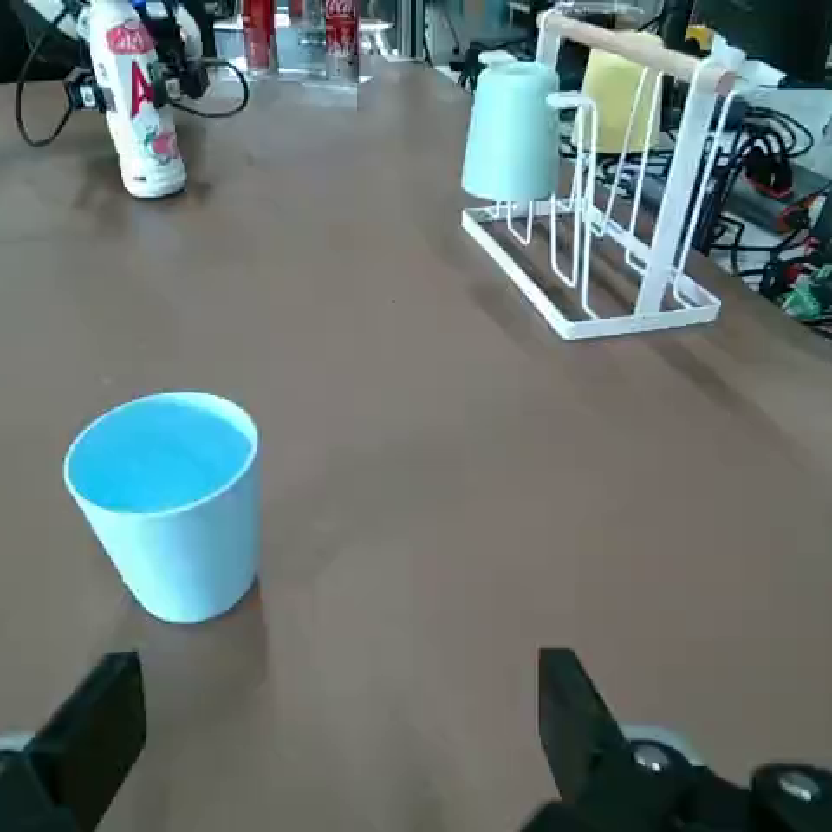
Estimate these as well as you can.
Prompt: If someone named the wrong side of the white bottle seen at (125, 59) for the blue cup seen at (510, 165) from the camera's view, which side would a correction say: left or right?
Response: right

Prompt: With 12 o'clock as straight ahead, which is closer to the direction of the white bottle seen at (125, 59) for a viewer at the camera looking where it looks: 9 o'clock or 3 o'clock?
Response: 9 o'clock

